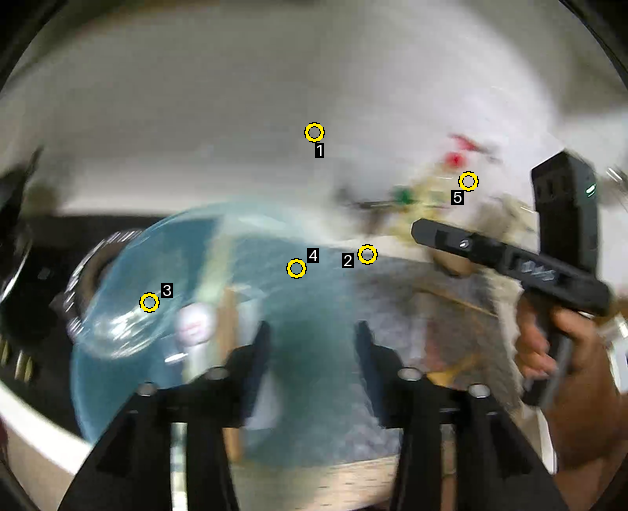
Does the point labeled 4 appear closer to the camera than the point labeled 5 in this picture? yes
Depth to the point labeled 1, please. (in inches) 15.6 in
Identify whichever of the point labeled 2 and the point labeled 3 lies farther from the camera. the point labeled 2
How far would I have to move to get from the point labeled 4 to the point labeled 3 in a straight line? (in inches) 9.4 in
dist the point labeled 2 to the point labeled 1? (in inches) 10.0 in
